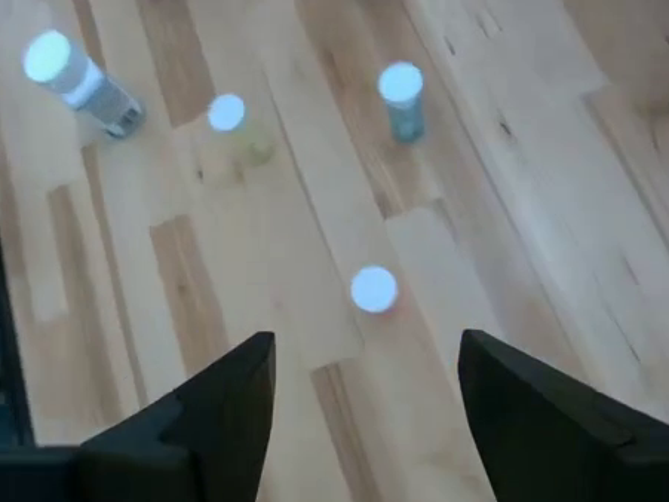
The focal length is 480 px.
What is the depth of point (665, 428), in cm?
6.3
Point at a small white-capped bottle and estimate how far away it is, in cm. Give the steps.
Location: (61, 67)
Edge pixels: (69, 106), (97, 66)
Size in pixels = sqrt((97 - 69)**2 + (106 - 66)**2) = 49 px
Physical size ~ 3.7 cm
Depth = focal length * physical size / size in pixels = 480 * 3.7 / 49 = 36.2 cm
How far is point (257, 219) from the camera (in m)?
0.372
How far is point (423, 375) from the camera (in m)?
0.322
